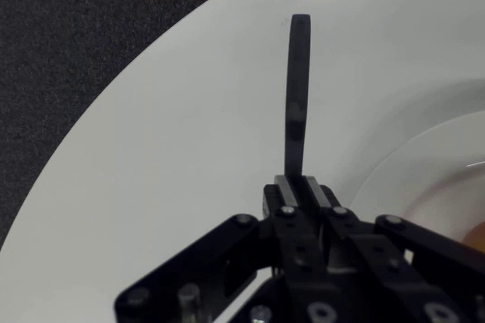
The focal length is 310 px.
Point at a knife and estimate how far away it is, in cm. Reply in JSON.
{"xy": [297, 90], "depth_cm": 16.2}
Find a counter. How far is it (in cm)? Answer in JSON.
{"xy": [138, 177], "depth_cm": 32.2}
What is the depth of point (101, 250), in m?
0.329
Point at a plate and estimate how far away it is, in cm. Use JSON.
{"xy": [407, 159], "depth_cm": 24.0}
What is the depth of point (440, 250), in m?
0.103
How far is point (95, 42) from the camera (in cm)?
121.9
